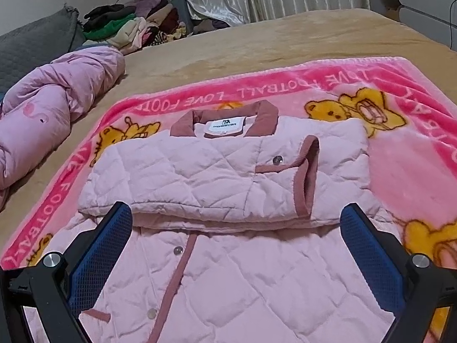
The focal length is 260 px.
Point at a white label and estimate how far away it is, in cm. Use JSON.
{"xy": [229, 126], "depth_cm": 56.2}
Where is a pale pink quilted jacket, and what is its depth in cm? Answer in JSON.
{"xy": [237, 293], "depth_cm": 24.8}
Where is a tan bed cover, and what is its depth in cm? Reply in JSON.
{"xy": [449, 71], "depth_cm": 55.8}
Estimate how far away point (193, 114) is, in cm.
60.9
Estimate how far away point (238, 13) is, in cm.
248.1
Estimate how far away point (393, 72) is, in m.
0.580
